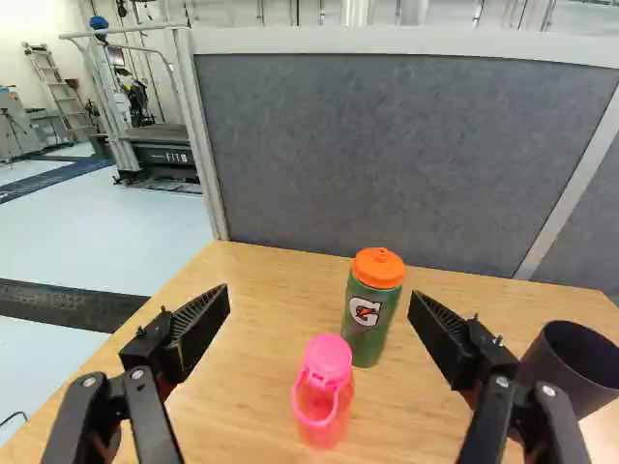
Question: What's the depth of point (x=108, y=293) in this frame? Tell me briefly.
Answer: Roughly 142.4 cm from the viewpoint.

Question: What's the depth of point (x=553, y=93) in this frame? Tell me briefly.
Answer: Roughly 41.0 cm from the viewpoint.

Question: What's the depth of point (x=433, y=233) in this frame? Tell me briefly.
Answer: Roughly 59.8 cm from the viewpoint.

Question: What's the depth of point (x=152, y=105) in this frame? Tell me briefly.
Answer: Roughly 572.7 cm from the viewpoint.

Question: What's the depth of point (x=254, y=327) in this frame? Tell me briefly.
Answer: Roughly 45.3 cm from the viewpoint.

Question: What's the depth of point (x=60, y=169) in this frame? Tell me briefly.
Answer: Roughly 341.5 cm from the viewpoint.

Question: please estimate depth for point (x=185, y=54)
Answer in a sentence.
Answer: I'd estimate 47.4 cm.

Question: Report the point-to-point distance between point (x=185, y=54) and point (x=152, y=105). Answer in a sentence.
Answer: My estimate is 717.9 cm.

